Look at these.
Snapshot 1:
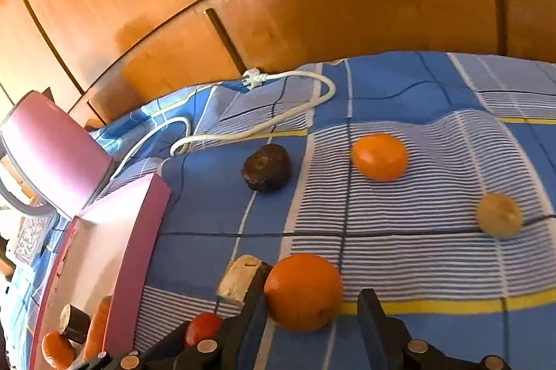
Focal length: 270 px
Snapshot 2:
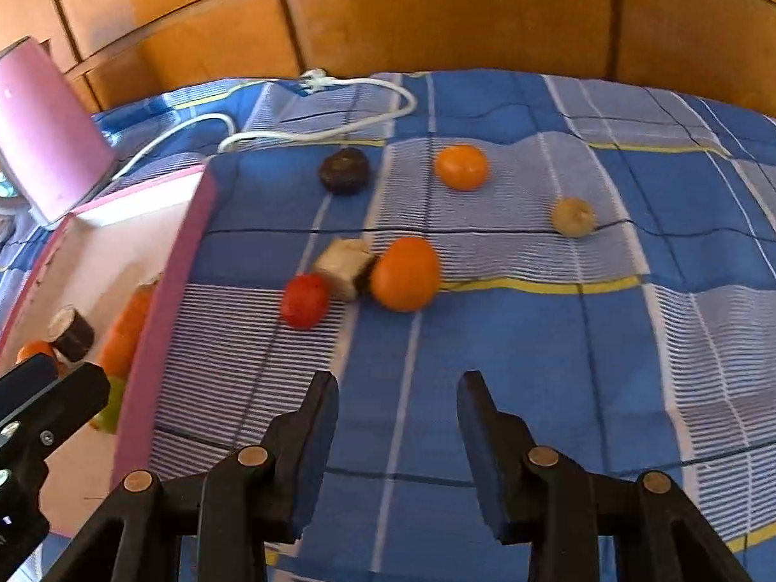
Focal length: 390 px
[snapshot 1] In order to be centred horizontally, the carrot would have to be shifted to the right.
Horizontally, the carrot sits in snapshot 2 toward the left.
